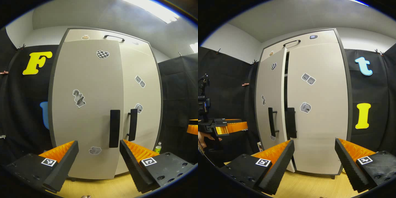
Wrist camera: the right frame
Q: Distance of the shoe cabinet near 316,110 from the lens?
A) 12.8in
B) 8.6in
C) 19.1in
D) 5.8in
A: A) 12.8in
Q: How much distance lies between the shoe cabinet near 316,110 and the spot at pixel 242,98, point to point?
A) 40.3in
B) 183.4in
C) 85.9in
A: A) 40.3in
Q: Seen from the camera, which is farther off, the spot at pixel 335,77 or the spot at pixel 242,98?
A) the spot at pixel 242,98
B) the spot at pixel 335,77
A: A) the spot at pixel 242,98
